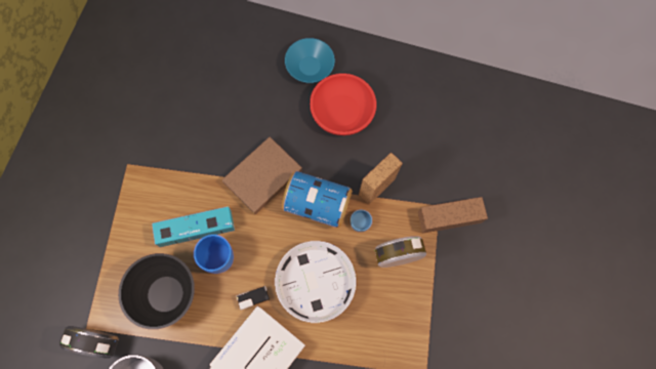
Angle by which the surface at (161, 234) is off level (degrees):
0°
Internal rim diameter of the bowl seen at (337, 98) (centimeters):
12 cm
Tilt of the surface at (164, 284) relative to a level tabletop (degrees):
0°
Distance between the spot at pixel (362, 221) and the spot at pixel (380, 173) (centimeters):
12 cm
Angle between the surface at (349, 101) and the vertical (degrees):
89°
